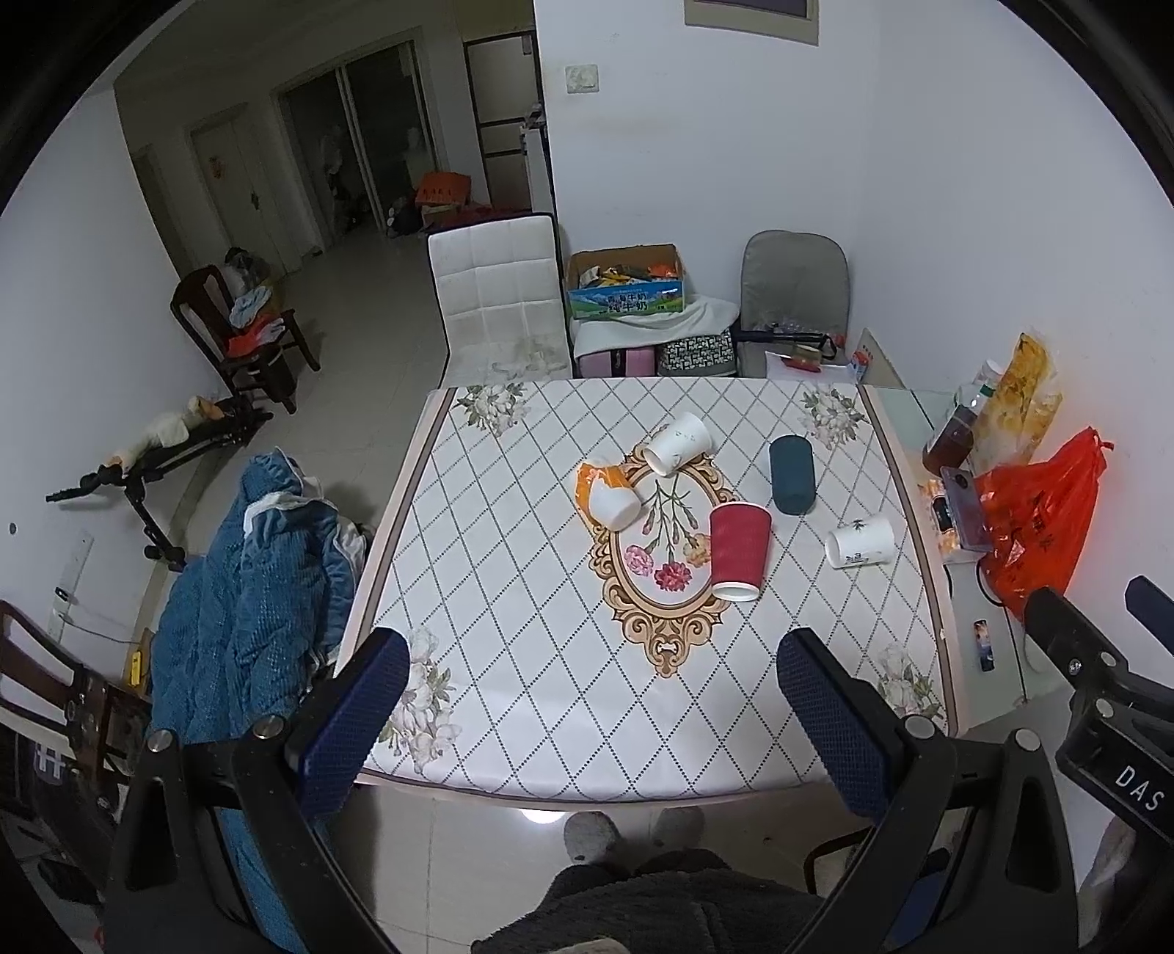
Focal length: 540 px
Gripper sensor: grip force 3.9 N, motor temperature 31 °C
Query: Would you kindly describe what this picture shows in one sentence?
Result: Two dark gripper devices are held over a table with a floral, diamond-patterned cover and several cups on it, in a room with chairs and assorted household items.
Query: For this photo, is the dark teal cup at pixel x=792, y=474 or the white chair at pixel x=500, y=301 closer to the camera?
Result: Looks like the dark teal cup.
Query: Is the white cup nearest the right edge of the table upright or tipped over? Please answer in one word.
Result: Tipped
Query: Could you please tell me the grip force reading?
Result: 3.9 N
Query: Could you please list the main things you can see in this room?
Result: Table, cups, chairs, cardboard box, plastic bag, blue quilted fabric
